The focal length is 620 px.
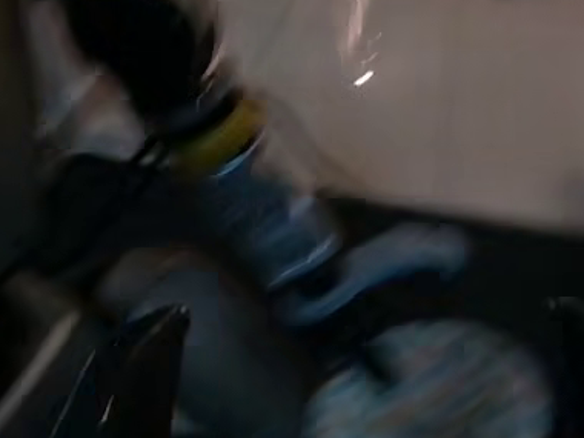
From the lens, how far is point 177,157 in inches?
13.30

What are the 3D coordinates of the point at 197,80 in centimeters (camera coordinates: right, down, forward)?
(-4.6, -6.8, 30.8)

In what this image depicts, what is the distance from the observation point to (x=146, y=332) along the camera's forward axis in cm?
9.6

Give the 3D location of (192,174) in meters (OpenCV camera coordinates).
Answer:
(-0.054, -0.025, 0.344)

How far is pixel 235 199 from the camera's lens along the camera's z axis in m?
0.353

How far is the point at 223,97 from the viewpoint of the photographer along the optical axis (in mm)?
324

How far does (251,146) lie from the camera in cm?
34.0

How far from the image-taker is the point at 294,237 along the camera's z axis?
366 mm

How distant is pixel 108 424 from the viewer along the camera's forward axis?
7.7 centimetres

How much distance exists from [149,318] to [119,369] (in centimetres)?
1.7

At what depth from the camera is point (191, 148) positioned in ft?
1.093

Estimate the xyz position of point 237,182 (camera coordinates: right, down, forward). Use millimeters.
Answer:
(-30, -21, 347)

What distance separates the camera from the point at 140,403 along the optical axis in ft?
0.286
